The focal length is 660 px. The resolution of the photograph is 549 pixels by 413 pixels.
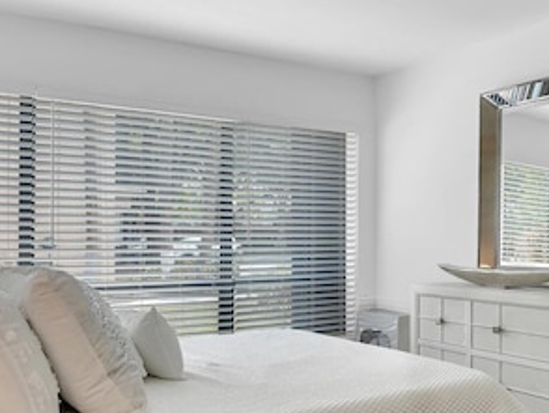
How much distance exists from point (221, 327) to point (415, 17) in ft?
7.23

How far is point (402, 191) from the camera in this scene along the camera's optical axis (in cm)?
445

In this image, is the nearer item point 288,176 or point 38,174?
point 38,174

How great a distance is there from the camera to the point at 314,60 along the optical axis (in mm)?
4351

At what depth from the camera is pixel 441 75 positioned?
413 cm

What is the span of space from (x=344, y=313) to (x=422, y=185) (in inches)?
42.7

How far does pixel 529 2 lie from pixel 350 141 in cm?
176

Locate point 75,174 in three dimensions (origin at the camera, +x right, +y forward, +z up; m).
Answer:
(-1.09, 3.80, 0.17)

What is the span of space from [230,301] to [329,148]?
1286 mm

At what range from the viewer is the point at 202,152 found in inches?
165

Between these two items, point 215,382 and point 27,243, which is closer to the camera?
point 215,382

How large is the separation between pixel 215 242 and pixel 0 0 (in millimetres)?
1733

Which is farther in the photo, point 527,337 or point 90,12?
point 90,12

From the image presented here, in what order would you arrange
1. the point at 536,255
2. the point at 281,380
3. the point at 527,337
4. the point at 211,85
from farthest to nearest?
the point at 211,85
the point at 536,255
the point at 527,337
the point at 281,380

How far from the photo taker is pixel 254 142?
14.3ft

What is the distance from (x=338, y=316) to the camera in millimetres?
4626

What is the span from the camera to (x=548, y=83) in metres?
3.33

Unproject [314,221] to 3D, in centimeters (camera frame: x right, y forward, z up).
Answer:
(29, 458, -11)

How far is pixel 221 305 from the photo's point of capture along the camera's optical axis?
166 inches

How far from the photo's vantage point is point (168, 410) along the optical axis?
1873 millimetres

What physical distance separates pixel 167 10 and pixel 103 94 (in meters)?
0.64

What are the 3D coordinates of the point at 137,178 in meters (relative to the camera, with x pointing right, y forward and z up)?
(-0.79, 3.97, 0.16)

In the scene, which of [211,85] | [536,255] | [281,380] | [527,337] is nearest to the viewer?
[281,380]
